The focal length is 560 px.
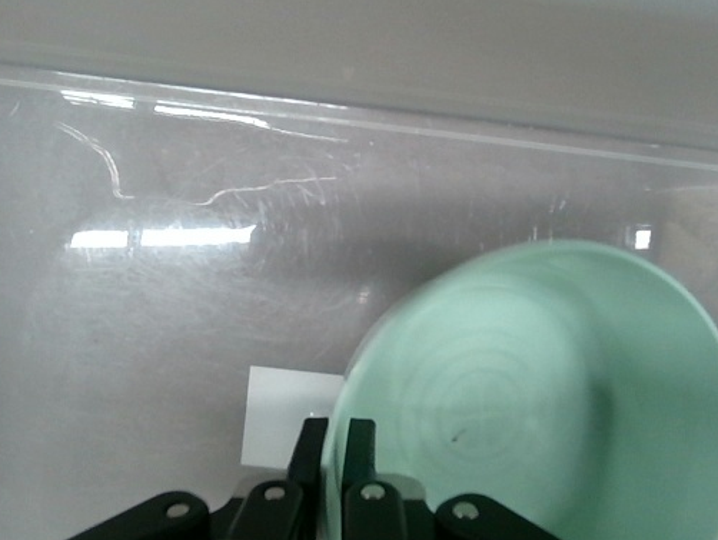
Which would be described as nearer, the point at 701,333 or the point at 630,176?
the point at 701,333

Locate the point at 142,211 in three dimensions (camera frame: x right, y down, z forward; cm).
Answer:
(-7.3, -2.0, 18.8)

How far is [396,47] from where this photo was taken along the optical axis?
0.181m

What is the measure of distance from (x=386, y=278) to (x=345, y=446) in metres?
0.060

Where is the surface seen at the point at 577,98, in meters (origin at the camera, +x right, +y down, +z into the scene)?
(0.073, -0.057, 0.182)

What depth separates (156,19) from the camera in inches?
7.11

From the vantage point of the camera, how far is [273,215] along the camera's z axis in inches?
7.39

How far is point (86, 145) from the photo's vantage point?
18.6cm

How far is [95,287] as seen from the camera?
0.190 metres

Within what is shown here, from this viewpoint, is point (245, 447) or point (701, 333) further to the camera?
point (245, 447)

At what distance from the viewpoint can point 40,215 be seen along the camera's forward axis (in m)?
0.188

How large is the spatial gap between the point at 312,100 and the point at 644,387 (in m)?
0.139

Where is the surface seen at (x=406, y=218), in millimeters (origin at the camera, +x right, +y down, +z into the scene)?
(16, -17, 187)

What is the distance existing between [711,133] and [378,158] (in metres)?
0.114

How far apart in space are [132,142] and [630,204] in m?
0.170

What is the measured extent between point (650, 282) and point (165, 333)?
15.2 cm

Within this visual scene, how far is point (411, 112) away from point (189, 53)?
75mm

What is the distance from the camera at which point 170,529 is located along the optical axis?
10.6cm

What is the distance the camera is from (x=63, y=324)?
190mm

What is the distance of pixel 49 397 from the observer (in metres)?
0.192

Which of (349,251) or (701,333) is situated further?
(349,251)
